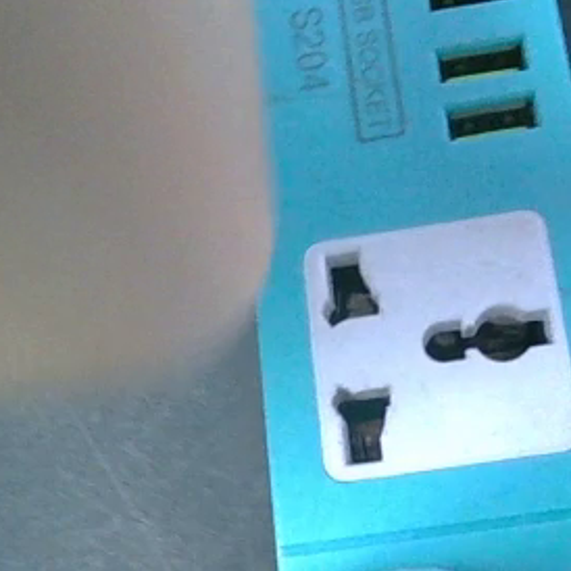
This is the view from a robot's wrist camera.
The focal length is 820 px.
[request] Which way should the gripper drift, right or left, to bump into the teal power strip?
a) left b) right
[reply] b
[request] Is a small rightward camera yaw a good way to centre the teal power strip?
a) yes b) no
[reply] a
